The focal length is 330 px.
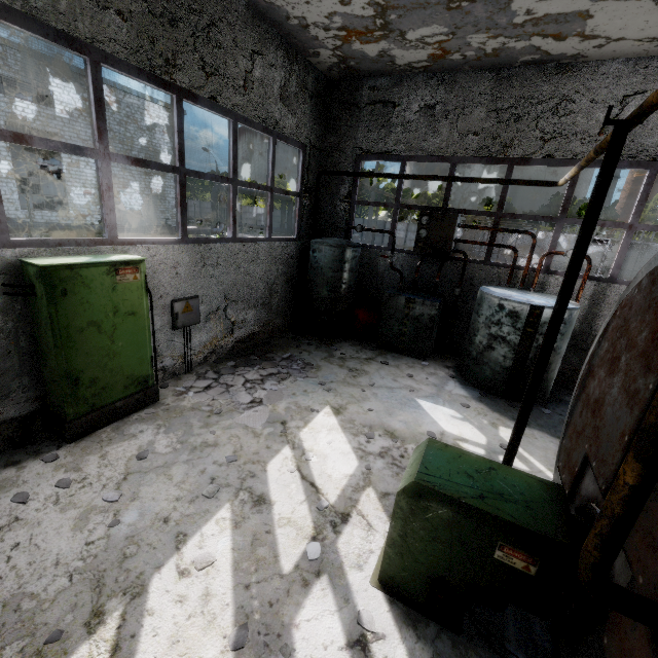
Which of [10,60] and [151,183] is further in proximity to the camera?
[151,183]

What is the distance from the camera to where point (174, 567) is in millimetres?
3195

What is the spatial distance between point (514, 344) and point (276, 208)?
4976 centimetres

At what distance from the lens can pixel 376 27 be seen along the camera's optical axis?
637 centimetres

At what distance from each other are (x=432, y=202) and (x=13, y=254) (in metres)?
43.7

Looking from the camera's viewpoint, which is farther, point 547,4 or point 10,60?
point 10,60

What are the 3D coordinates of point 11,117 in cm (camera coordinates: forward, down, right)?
(2052, -1317, -1978)

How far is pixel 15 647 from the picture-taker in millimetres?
2523

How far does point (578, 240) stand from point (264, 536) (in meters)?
4.52

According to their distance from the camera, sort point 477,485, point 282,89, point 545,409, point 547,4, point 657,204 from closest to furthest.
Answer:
point 477,485 → point 547,4 → point 545,409 → point 282,89 → point 657,204

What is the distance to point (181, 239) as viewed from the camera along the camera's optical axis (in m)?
6.05

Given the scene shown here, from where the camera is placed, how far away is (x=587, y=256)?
24.0 feet

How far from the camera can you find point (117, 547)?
3314 mm

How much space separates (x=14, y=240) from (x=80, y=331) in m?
1.28

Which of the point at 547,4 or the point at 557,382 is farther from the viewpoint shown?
the point at 557,382

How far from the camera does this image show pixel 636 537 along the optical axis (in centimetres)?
203

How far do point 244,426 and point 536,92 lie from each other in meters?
9.17

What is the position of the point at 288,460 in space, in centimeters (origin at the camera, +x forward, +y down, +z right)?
(474, 189, -58)

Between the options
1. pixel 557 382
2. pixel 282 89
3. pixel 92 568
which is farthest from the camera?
pixel 557 382

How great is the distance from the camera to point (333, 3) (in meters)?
5.80

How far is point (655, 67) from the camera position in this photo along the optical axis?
20.8 feet

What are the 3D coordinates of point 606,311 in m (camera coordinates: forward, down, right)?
(7.58, -0.41, 6.38)

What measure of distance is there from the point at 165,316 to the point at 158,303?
0.28m
